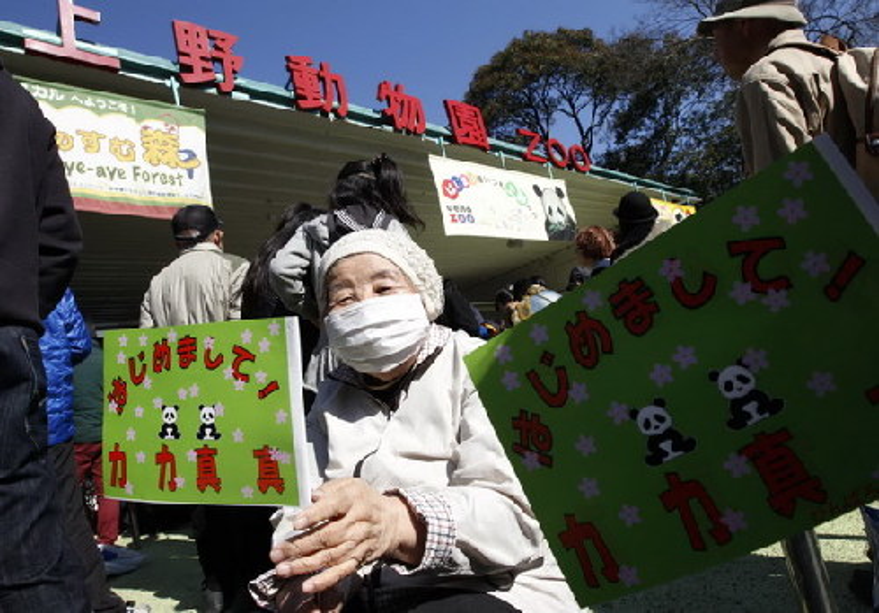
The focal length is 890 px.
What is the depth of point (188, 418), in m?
1.589
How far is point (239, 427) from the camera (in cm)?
151.9
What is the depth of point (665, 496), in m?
1.078
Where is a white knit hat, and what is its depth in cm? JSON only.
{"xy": [391, 253], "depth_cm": 161.2}
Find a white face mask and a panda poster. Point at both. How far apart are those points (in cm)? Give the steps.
White face mask: pixel (378, 332), depth ≈ 150.6 cm
Panda poster: pixel (204, 413), depth ≈ 156.9 cm
Offset in the image plane ≈ 34.2 cm
Depth offset = 156.9 - 150.6 = 6.3 cm
Distance = √(offset in the image plane² + depth offset²) = √(34.2² + 6.3²) = 34.8 cm
